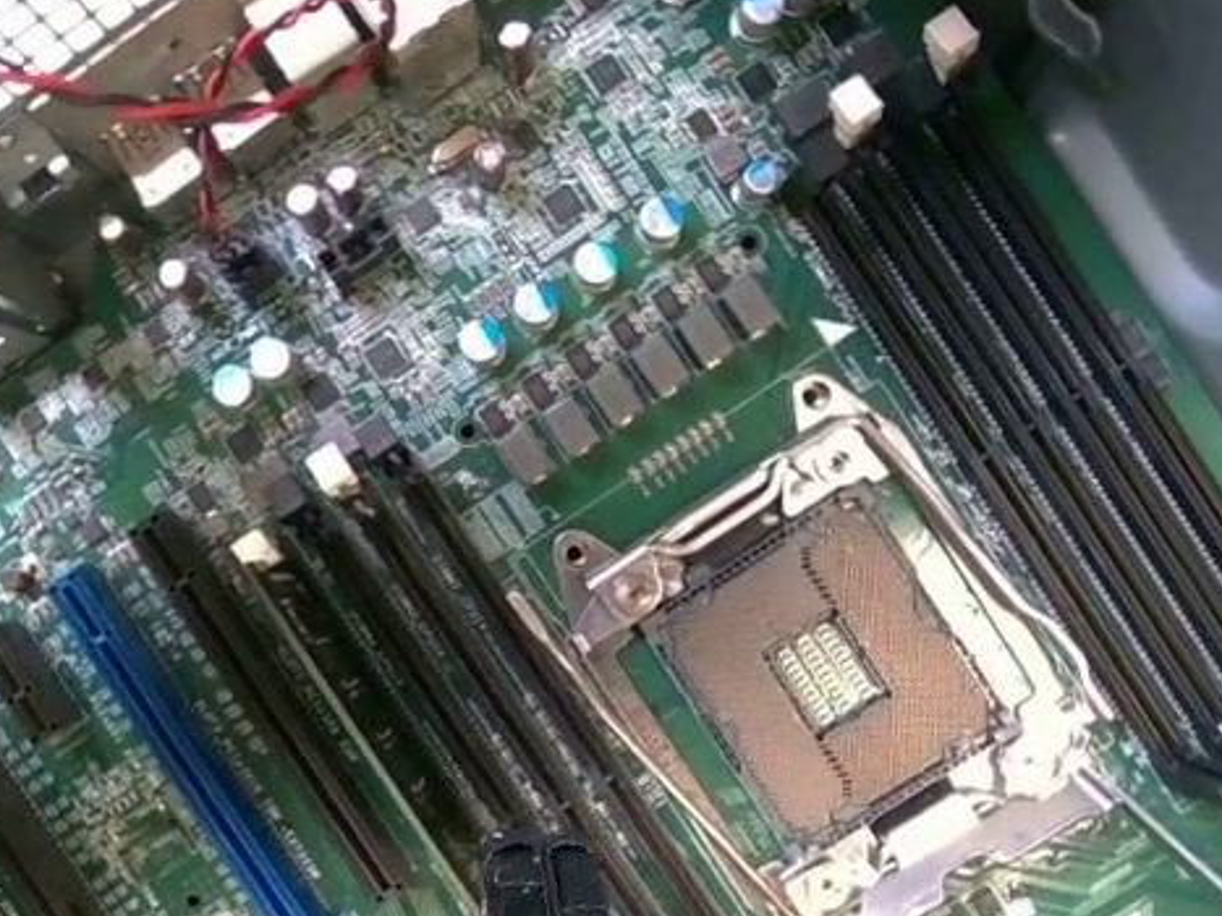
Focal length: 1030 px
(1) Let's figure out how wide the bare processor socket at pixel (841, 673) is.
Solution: The bare processor socket at pixel (841, 673) measures 4.8 centimeters across.
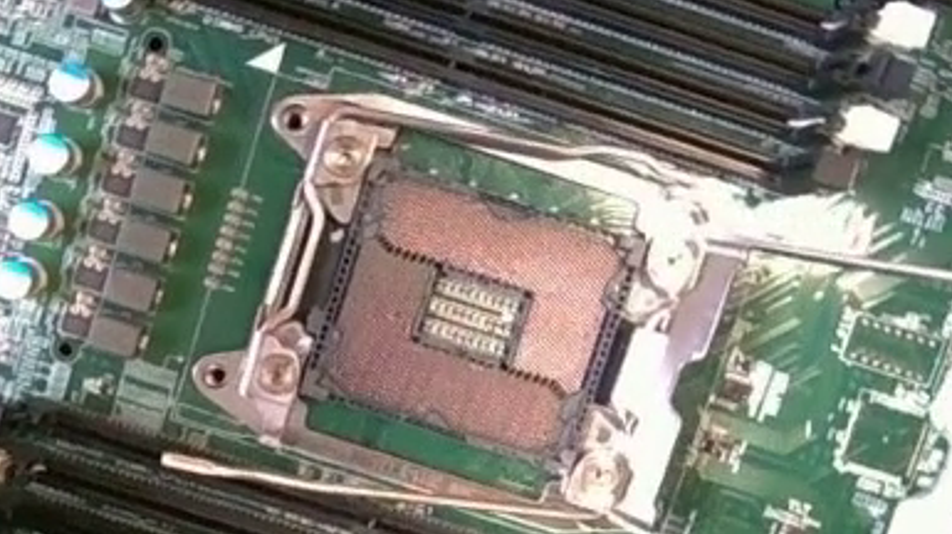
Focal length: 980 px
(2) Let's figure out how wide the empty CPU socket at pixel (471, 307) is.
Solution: The empty CPU socket at pixel (471, 307) measures 5.9 centimeters across.
